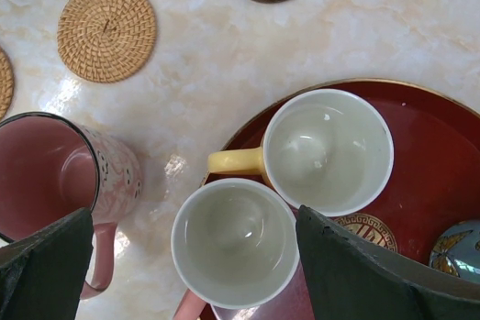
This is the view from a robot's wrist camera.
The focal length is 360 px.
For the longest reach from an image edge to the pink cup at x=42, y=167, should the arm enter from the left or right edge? right
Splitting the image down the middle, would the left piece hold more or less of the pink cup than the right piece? more
